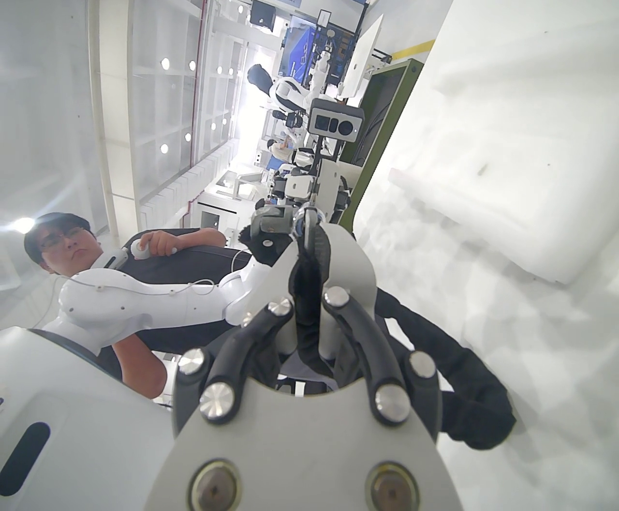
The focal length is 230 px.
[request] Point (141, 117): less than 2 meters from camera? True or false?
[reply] False
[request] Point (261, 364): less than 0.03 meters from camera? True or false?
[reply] False
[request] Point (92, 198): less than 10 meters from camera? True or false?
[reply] True
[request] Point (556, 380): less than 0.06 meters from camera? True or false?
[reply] False
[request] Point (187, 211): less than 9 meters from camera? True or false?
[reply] True
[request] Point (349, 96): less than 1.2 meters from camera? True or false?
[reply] False
